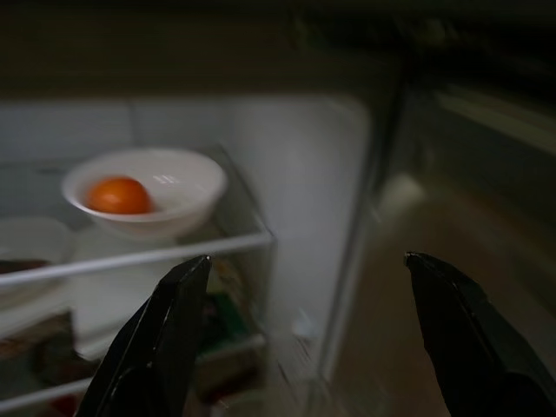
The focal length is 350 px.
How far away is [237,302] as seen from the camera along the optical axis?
0.491 m

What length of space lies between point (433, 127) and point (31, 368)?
0.548 metres

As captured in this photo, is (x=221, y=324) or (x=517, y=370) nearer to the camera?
(x=517, y=370)

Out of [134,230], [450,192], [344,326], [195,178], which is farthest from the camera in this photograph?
[195,178]

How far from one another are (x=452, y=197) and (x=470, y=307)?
0.259 feet

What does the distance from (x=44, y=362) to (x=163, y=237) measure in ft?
0.941

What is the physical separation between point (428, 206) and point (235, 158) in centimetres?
35.9

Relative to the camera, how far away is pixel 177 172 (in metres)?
0.417

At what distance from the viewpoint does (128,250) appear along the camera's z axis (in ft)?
1.194

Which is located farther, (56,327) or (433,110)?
(56,327)

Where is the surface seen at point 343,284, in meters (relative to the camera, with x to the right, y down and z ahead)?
(0.049, 0.060, 0.264)

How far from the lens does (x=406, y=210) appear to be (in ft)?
0.547

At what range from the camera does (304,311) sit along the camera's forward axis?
0.336 meters

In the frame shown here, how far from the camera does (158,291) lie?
0.082 metres

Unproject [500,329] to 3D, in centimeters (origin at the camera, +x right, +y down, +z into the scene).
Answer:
(4.6, 2.6, 7.3)

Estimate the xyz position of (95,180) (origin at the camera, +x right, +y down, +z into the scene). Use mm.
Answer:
(-189, -25, 362)

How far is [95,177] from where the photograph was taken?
365 mm

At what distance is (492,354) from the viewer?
69 mm

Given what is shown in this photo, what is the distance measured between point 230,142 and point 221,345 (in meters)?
0.272

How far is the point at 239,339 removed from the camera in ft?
1.488

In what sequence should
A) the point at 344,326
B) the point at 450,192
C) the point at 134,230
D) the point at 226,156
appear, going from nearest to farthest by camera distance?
the point at 450,192 → the point at 344,326 → the point at 134,230 → the point at 226,156

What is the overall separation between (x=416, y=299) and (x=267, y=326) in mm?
376
